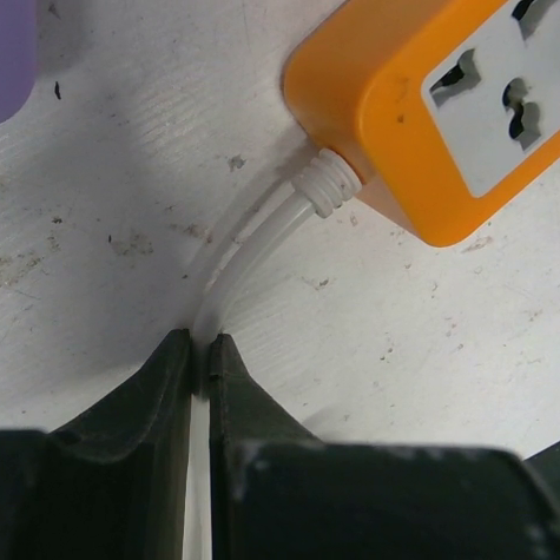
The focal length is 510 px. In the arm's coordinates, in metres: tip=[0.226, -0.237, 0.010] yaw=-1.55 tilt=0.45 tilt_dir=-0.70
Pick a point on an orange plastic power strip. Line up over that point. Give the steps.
Orange plastic power strip: pixel (390, 39)
Where the gripper would land: (199, 335)
Gap right in the picture: about 0.032 m
Gap up in the picture: about 0.082 m
Picture right, in the arm's axes = (cos(yaw), sin(yaw)) = (cos(-1.55), sin(-1.55)) = (0.021, -1.000)
Picture up, in the arm's axes = (-sin(yaw), cos(yaw)) = (1.000, 0.021)
Move = gap right * picture right + gap up * picture up = 0.032 * (0.021, -1.000) + 0.082 * (1.000, 0.021) = (0.083, -0.030) m
Target = tip + move = (0.226, -0.237) + (0.083, -0.030) = (0.309, -0.267) m
Length of the move = sqrt(0.083^2 + (-0.030)^2) = 0.088 m
Lined up before the move (within 0.02 m)? 0.088 >= 0.02, so no
